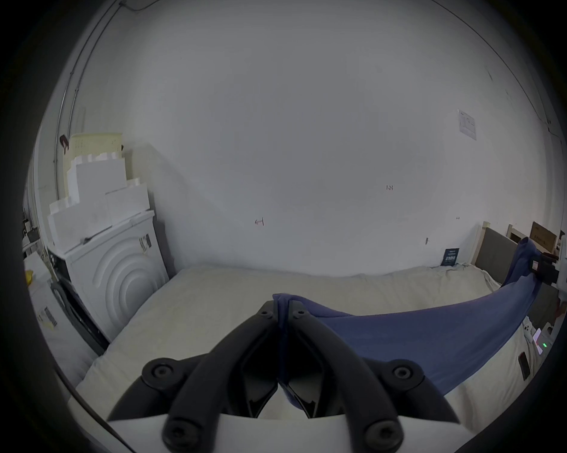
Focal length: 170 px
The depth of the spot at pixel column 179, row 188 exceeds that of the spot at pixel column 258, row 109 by 15.5 centimetres.
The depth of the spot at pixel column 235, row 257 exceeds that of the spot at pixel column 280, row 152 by 18.7 centimetres.
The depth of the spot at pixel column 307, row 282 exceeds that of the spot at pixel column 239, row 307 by 18.5 centimetres.
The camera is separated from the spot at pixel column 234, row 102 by 64.0 centimetres.
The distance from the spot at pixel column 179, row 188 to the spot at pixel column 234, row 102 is 53.2 centimetres.
